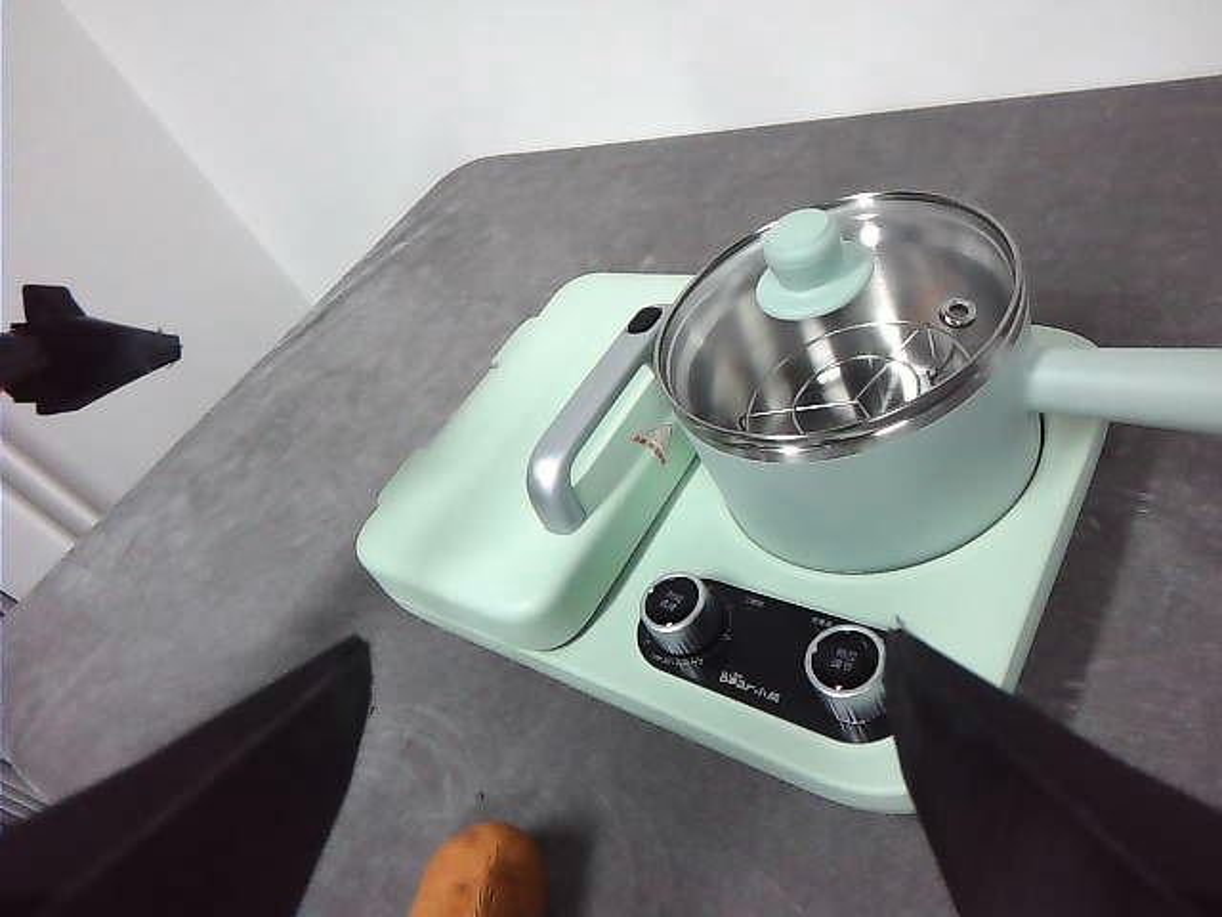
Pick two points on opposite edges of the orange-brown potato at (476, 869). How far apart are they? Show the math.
Real size ~ 5.2 cm
Endpoints: (426, 869), (543, 869)
Size in pixels = 543 - 426 = 117 px
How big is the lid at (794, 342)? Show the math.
Real size ~ 15.3 cm
Endpoints: (667, 390), (1019, 258)
Size in pixels = sqrt((1019 - 667)**2 + (390 - 258)**2) = 376 px
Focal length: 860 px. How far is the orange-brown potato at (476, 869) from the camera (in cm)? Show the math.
Depth = focal length * real size / size in pixels = 860 * 5.2 / 117 = 38.2 cm
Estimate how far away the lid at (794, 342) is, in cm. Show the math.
Depth = focal length * real size / size in pixels = 860 * 15.3 / 376 = 35.0 cm
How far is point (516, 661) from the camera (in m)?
0.461
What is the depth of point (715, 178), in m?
0.807
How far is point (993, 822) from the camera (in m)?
0.092
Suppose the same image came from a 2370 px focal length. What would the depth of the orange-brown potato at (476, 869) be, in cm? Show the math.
Depth = focal length * real size / size in pixels = 2370 * 5.2 / 117 = 105.3 cm
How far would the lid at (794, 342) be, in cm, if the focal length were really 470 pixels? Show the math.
Depth = focal length * real size / size in pixels = 470 * 15.3 / 376 = 19.1 cm
